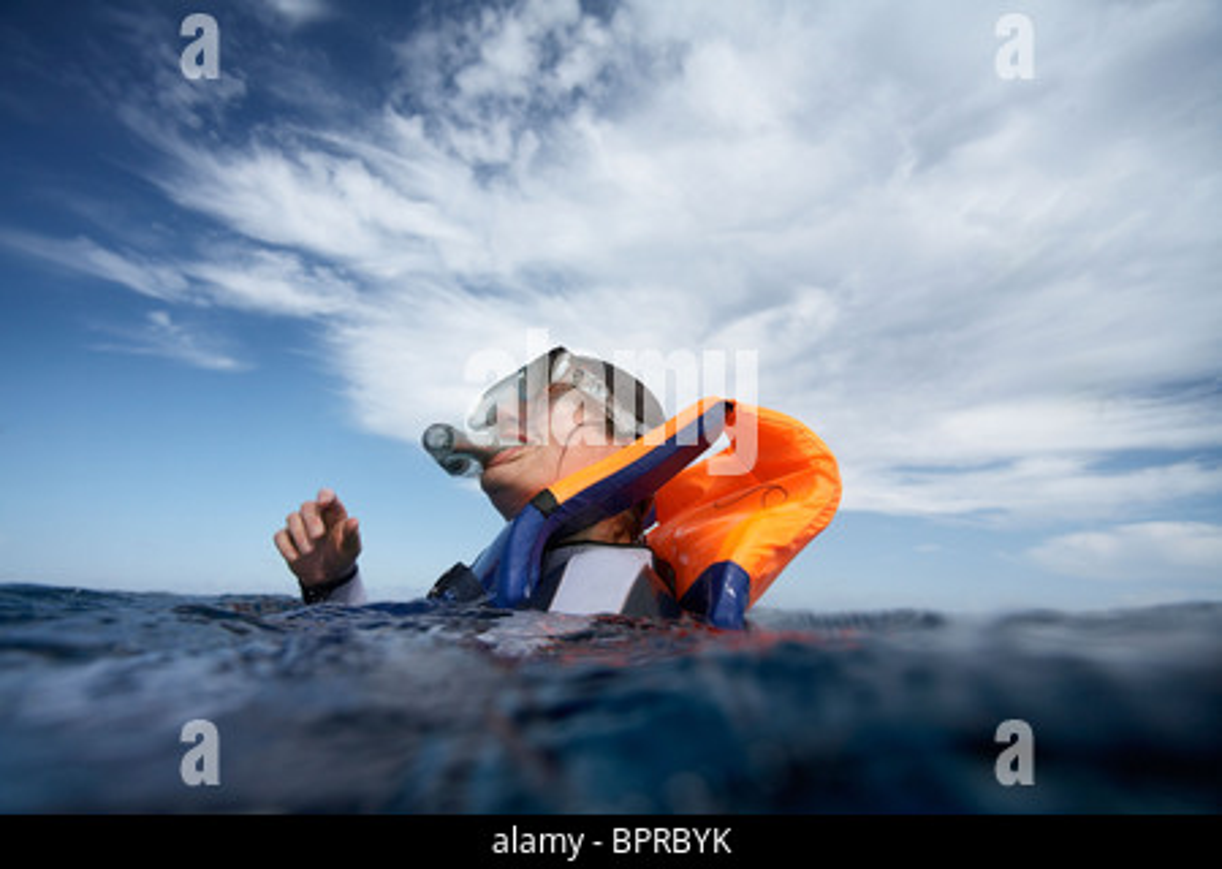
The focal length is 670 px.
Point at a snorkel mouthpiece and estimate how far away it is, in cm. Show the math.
Pixel: (457, 452)
Edge pixels: (422, 435), (487, 463)
Span in the image = √((487 − 422)² + (463 − 435)²) = 71 px
True span ≈ 7.8 cm
Depth = focal length × true span / span in the image = 670 × 7.8 / 71 = 73.6 cm
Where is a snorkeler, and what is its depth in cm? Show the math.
Pixel: (606, 501)
Edge pixels: (286, 522), (840, 484)
Span in the image = √((840 − 286)² + (522 − 484)²) = 555 px
True span ≈ 58.7 cm
Depth = focal length × true span / span in the image = 670 × 58.7 / 555 = 70.9 cm
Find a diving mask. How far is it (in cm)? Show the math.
Pixel: (533, 408)
Edge pixels: (424, 444), (639, 381)
Span in the image = √((639 − 424)² + (444 − 381)²) = 224 px
True span ≈ 26.7 cm
Depth = focal length × true span / span in the image = 670 × 26.7 / 224 = 79.9 cm
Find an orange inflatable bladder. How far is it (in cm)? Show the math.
Pixel: (745, 511)
Edge pixels: (680, 604), (805, 427)
Span in the image = √((805 − 680)² + (604 − 427)²) = 217 px
True span ≈ 23.1 cm
Depth = focal length × true span / span in the image = 670 × 23.1 / 217 = 71.3 cm
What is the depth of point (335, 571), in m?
0.69
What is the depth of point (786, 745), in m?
0.33
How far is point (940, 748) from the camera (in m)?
0.33
